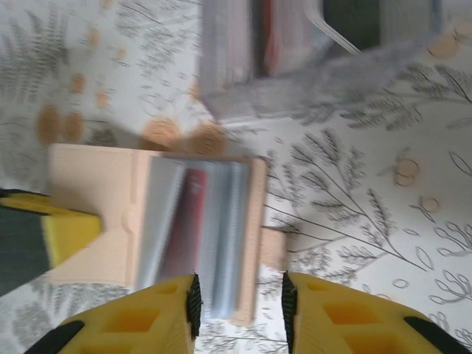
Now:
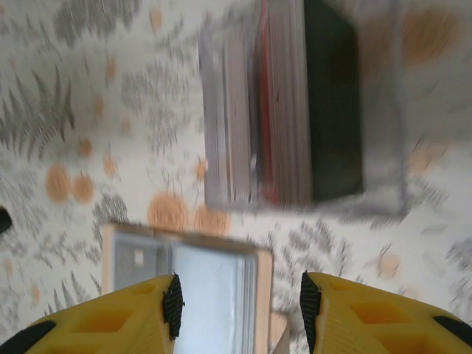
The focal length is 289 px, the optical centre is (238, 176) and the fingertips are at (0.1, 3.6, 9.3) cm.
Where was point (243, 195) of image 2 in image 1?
[240, 71]
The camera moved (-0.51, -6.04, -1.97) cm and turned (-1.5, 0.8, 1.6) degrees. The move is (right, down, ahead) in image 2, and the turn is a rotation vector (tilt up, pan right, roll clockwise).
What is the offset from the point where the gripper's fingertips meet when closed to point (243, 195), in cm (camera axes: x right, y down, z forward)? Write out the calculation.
Same point in image 1: (240, 71)
Lens distortion: small
Without the rotation = (240, 71) rotated by (1.5, -0.8, -1.6) degrees = (233, 62)
Parallax in y = 62 − 195 = -133 px
Pixels from centre = 62 − 176 = -114 px
Depth = (focal length × move down − pixels from centre × move ahead) ÷ parallax = (289 × (-6.04) − (-114) × (-1.97)) ÷ (-133) = (-1745.56 − 224.58) ÷ (-133) = -1970.14 ÷ (-133) = 14.8 cm
Right of the camera = (x − centre x) × depth ÷ focal length = (243 − 238) × 14.8 ÷ 289 = 0.3 cm
Down from the camera = (y − centre y) × depth ÷ focal length = (195 − 176) × 14.8 ÷ 289 = 1.0 cm
Offset = (right, down, depth) − fingertips = (0.3, 1.0, 14.8) − (0.1, 3.6, 9.3) = (0.2, -2.6, 5.5) cm
Is that point where the fingertips would close? no
